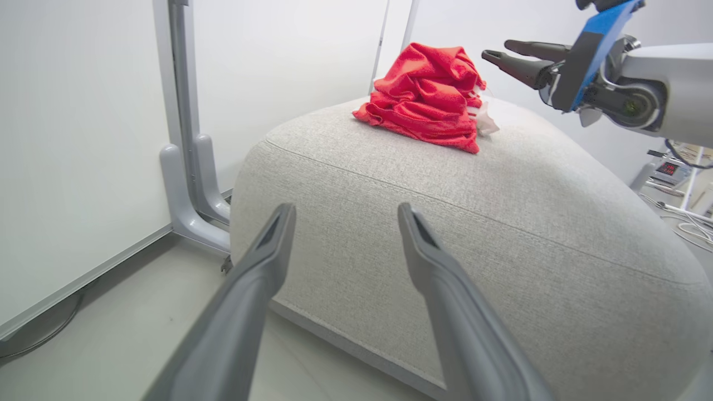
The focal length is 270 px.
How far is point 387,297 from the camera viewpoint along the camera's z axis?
30.2cm

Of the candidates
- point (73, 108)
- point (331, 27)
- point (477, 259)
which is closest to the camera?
point (477, 259)

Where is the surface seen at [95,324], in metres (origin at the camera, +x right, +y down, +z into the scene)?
(-0.429, 0.219, 0.429)

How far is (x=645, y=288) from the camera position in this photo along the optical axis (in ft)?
0.718

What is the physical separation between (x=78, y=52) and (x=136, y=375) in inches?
17.79

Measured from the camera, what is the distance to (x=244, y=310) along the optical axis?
68 millimetres

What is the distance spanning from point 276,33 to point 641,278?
778mm

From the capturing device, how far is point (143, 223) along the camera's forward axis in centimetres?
49.5

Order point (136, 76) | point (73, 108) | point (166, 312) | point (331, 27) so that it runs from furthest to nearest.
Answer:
point (331, 27) → point (166, 312) → point (136, 76) → point (73, 108)

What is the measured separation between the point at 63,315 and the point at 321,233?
1.611ft

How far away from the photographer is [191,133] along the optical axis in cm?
53.6

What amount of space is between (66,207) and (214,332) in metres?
0.487

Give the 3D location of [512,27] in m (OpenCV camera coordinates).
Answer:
(0.612, -0.640, 1.016)

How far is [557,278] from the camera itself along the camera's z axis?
0.235 metres

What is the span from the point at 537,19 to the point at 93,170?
53.74 inches

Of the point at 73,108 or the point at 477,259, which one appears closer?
the point at 477,259

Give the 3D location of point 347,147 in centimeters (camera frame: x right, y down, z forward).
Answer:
(-0.8, -5.5, 32.9)

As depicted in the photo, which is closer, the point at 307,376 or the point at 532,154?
the point at 532,154

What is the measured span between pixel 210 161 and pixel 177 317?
0.316m

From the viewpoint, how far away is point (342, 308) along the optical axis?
34.0 centimetres

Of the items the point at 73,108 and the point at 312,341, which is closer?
the point at 73,108

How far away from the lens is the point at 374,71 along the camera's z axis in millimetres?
1446

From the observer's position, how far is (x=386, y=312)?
311mm
